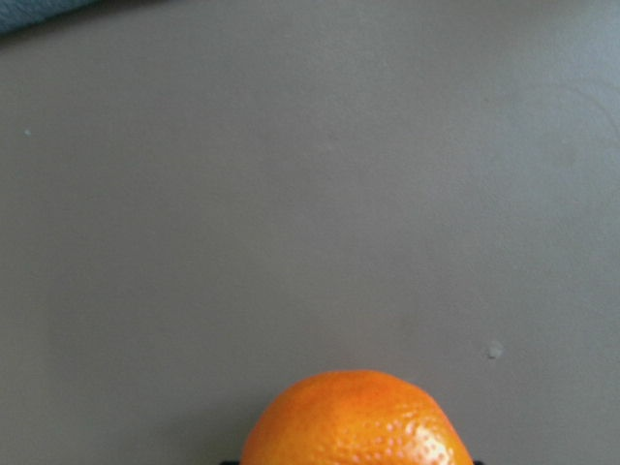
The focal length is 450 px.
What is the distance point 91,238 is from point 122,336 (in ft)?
0.133

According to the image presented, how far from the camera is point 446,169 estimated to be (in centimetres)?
18.4

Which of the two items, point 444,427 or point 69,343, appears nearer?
point 444,427

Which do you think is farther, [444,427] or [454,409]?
[454,409]

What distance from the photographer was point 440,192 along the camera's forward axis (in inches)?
7.17

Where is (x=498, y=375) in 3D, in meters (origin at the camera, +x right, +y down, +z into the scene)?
(0.072, 0.056, 0.172)

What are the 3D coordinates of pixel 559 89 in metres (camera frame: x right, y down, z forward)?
(0.105, -0.060, 0.189)

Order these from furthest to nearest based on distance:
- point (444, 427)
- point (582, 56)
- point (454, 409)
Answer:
1. point (582, 56)
2. point (454, 409)
3. point (444, 427)

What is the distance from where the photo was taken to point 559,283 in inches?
6.99

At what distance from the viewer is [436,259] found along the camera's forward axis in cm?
17.8

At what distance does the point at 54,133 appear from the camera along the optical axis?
0.184 m

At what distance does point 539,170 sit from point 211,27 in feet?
0.491

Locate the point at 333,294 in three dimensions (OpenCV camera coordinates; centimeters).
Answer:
(0.9, 2.5, 17.6)

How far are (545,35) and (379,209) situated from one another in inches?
4.19

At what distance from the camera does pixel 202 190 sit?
18.1 cm

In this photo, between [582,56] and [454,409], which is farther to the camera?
[582,56]

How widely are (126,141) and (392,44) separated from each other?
0.119m

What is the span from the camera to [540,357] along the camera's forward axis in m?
0.173

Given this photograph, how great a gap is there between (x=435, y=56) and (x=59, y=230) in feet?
0.559

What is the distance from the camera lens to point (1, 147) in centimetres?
18.2

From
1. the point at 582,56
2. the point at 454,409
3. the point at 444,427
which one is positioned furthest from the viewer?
the point at 582,56

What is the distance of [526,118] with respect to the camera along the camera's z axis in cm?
18.7

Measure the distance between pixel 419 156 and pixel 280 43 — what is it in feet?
0.250
